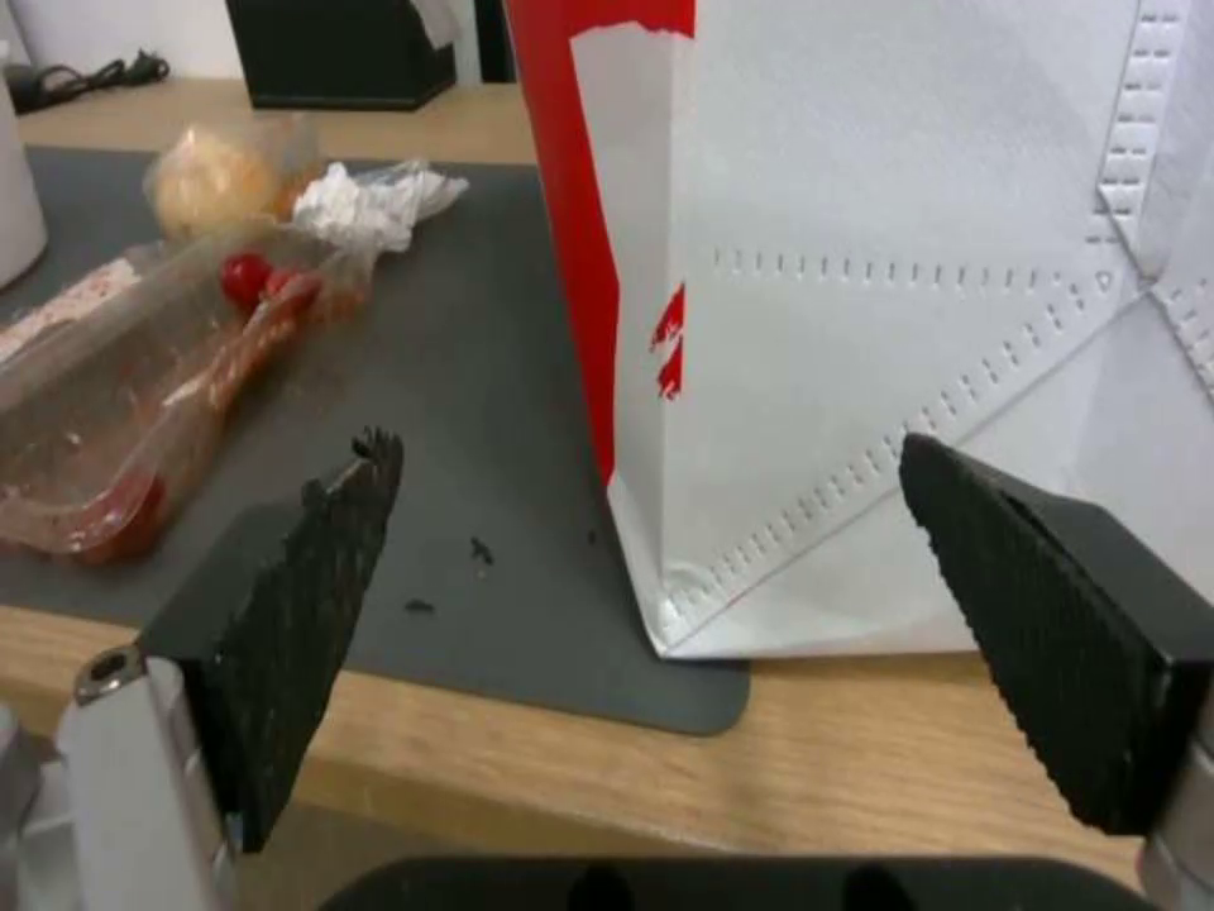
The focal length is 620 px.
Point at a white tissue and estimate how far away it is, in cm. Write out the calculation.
Position in the image: (373, 210)
Endpoints: (295, 206), (448, 206)
Size in the image = 448 - 295 = 153 px
True size ≈ 10.4 cm
Depth = focal length * true size / size in the image = 620 * 10.4 / 153 = 42.1 cm
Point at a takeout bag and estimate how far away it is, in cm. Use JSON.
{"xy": [849, 225], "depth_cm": 13.7}
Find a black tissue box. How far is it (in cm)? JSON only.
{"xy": [355, 55], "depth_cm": 64.3}
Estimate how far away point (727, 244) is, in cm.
14.4
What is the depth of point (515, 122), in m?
0.63
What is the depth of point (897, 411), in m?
0.15
